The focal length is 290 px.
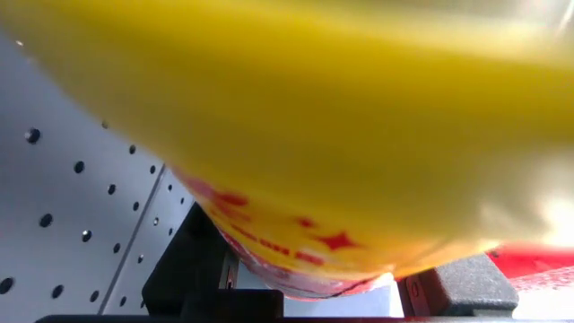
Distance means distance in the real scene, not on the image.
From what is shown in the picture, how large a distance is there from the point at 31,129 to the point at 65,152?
0.017 metres

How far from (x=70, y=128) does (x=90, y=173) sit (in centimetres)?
2.3

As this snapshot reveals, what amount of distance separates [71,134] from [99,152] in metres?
0.017

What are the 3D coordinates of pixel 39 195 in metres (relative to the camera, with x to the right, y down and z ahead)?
(-0.098, 0.013, 0.114)

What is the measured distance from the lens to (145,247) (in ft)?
0.605

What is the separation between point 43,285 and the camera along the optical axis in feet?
0.391

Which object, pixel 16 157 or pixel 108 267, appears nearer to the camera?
pixel 16 157

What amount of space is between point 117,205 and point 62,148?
0.146 ft

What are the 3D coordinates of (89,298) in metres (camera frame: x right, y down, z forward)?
(-0.098, 0.067, 0.143)

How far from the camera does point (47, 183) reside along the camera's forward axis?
0.117m

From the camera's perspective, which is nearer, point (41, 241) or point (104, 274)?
point (41, 241)

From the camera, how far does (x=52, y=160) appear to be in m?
0.118

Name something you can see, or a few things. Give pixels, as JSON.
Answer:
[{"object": "held can", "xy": [342, 134]}]

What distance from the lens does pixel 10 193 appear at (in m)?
0.104

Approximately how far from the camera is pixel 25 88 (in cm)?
10.4

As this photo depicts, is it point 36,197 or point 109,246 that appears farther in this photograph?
point 109,246

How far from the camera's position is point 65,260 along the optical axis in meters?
0.128

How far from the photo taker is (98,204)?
0.143 metres
